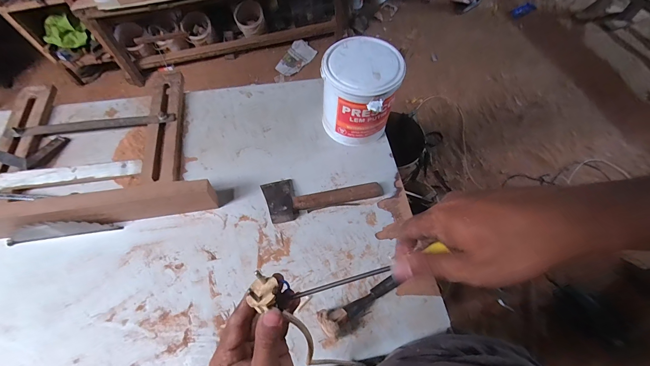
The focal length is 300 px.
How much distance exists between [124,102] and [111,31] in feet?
4.172

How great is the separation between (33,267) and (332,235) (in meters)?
0.614

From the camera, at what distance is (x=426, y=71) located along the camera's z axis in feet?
6.645

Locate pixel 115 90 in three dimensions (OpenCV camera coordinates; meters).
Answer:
(-1.398, -0.619, 1.978)

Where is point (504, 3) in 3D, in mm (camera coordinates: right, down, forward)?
(1305, -1305, 2160)

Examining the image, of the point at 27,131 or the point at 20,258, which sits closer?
the point at 20,258

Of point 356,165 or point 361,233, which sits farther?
point 356,165

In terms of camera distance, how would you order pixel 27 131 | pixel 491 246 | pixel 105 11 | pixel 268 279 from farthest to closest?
pixel 105 11 > pixel 27 131 > pixel 268 279 > pixel 491 246

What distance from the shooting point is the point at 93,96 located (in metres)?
1.969

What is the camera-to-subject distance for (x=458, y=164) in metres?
1.582

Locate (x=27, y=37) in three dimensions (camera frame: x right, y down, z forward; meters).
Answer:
(-1.622, -0.792, 1.619)

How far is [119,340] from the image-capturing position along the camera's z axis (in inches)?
21.76

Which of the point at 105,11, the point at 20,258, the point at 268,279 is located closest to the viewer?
the point at 268,279

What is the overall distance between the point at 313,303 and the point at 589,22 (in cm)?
265.0

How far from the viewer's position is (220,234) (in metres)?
0.661

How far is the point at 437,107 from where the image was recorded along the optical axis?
1.748m

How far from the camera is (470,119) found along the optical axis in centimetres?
172.0

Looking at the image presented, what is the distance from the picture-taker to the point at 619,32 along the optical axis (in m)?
1.908

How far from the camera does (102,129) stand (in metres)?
0.766

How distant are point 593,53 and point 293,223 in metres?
2.376

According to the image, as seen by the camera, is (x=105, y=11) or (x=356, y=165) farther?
(x=105, y=11)

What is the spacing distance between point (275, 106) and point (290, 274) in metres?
0.470

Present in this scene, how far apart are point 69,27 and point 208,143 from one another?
1.671 m
